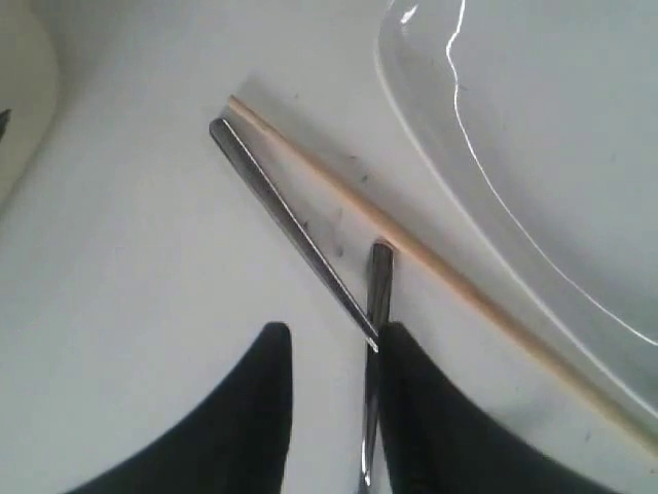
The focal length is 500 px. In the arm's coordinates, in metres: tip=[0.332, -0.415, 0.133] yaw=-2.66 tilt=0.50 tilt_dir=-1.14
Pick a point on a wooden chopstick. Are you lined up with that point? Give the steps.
Wooden chopstick: pixel (394, 232)
Going straight down, the gripper lands at: (323, 331)
Offset right in the picture: about 0.030 m
Offset up in the picture: about 0.042 m
Picture right, in the arm's axes = (cos(yaw), sin(yaw)) = (cos(-2.66), sin(-2.66)) = (-0.886, -0.463)
Picture up, in the arm's axes = (-sin(yaw), cos(yaw)) = (0.463, -0.886)
Move = offset right * picture right + offset up * picture up = 0.030 * (-0.886, -0.463) + 0.042 * (0.463, -0.886) = (-0.007, -0.051) m
New position = tip + move = (0.332, -0.415) + (-0.007, -0.051) = (0.325, -0.466) m
Distance to move = sqrt((-0.007)^2 + (-0.051)^2) = 0.051 m
Lined up (within 0.02 m)? 0.051 >= 0.02, so no
